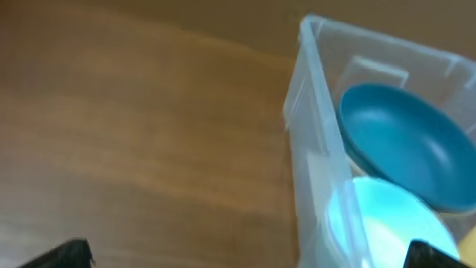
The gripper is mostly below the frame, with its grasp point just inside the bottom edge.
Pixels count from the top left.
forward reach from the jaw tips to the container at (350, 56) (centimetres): 40.1
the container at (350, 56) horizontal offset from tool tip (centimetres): right 14.6
